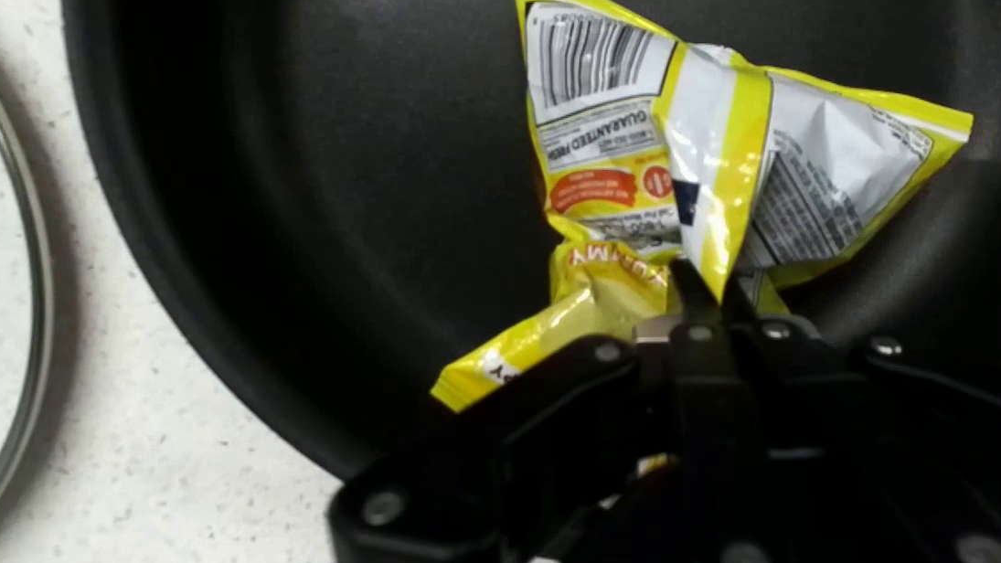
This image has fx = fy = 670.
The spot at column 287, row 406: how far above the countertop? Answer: It's 6.0 centimeters up.
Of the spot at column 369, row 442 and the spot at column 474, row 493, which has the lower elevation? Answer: The spot at column 369, row 442 is lower.
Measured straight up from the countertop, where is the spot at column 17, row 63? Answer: Its height is 0.0 centimeters.
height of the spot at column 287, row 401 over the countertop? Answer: Its height is 5.9 centimeters.
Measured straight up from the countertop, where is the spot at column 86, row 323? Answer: It's 0.0 centimeters up.
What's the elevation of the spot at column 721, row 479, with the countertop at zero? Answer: Its height is 15.1 centimeters.
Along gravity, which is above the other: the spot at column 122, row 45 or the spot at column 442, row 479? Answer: It's the spot at column 442, row 479.
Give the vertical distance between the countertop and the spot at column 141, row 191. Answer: It's 5.8 centimeters up.
